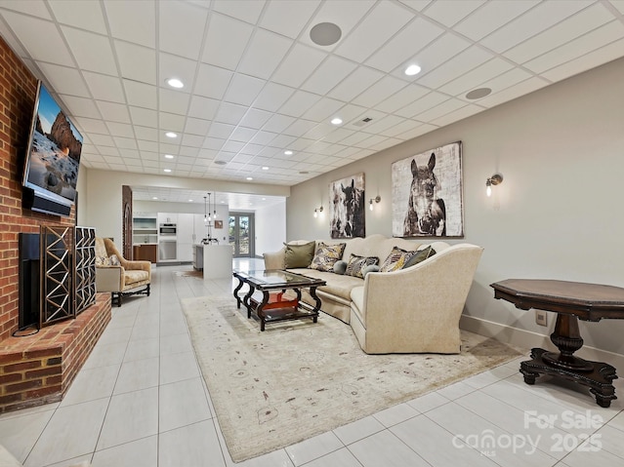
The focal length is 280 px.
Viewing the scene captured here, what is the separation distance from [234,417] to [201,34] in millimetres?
2615

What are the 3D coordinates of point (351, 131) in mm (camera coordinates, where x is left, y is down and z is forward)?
(-549, -1438, 3929)

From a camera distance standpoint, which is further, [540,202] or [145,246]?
[145,246]

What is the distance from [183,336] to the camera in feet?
10.5

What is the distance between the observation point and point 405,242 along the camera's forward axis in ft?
13.4

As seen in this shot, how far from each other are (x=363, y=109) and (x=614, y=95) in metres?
2.17

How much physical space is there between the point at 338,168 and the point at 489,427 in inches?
200

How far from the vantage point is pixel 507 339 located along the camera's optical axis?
3038 millimetres

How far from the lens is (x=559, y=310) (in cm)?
192

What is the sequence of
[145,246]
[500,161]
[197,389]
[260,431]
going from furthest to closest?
[145,246], [500,161], [197,389], [260,431]

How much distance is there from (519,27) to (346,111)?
1.71 meters

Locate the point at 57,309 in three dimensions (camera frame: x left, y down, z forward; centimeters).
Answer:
(225, 67, 248)

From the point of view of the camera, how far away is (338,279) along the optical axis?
4240 millimetres

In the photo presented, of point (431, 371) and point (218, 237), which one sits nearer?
point (431, 371)

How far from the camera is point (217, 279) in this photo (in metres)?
7.44

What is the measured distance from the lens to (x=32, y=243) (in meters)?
2.43

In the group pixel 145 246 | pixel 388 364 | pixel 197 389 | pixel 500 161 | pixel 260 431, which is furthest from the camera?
pixel 145 246

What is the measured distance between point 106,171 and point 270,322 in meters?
5.19

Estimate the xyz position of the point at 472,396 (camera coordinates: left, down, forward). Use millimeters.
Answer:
(-1135, 1156, 1980)

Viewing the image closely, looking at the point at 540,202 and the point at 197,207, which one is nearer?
the point at 540,202

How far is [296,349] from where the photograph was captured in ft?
9.16

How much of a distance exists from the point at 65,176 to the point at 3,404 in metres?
2.16

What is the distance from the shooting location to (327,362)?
2511mm
